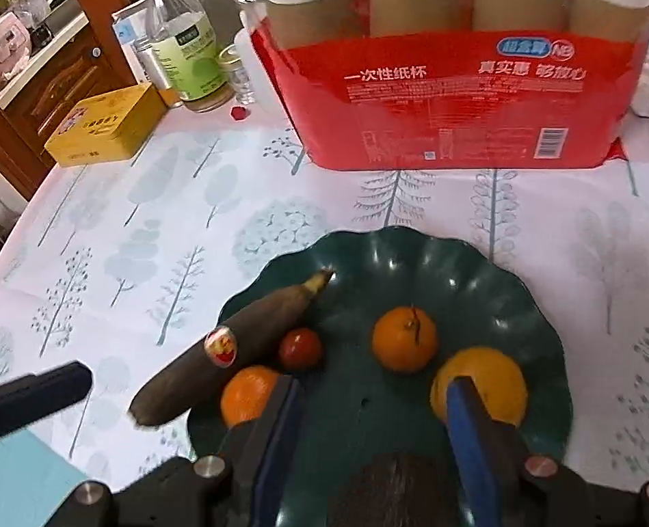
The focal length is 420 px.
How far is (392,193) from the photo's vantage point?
13.64 inches

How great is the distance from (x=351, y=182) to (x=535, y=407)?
239 millimetres

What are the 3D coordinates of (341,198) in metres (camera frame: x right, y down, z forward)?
(0.014, -0.056, 0.357)

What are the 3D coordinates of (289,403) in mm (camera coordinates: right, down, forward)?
(-10, 37, 107)

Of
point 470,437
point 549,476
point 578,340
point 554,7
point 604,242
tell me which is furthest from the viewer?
point 604,242

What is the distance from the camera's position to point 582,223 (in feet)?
0.933

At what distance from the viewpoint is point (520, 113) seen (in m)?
0.265

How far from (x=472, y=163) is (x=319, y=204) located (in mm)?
136

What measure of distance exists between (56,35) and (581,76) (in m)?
1.580

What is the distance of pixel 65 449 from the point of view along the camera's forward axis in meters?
0.294

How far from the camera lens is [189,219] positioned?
1.286ft

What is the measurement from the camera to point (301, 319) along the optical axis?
10.73 inches

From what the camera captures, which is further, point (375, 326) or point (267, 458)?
point (375, 326)

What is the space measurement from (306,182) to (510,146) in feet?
0.594

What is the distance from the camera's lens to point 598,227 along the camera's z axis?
0.279m

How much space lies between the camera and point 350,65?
25.1 centimetres

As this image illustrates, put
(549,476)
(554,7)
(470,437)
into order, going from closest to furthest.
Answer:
(549,476) < (470,437) < (554,7)

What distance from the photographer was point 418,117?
0.288m

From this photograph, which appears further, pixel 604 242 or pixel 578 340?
pixel 604 242

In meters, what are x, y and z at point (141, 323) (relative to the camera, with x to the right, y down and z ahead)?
(-0.162, 0.051, 0.341)

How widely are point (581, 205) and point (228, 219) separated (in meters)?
0.310

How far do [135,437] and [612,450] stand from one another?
0.342 metres

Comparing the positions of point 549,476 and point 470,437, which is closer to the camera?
point 549,476
